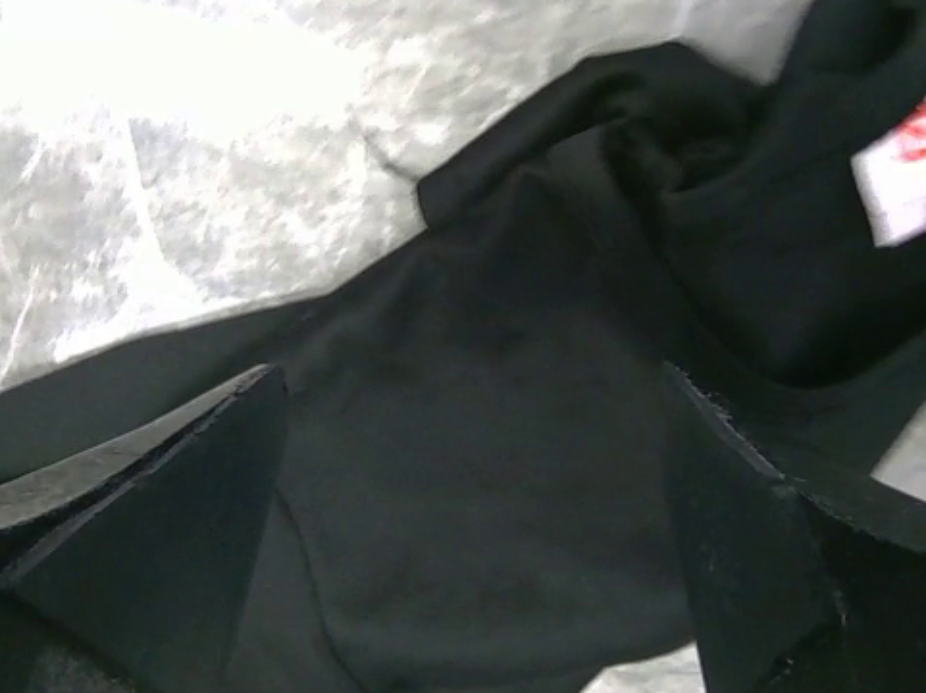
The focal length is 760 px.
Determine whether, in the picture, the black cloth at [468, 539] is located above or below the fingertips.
Below

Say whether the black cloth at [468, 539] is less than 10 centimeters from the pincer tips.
Yes

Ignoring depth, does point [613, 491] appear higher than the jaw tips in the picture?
No

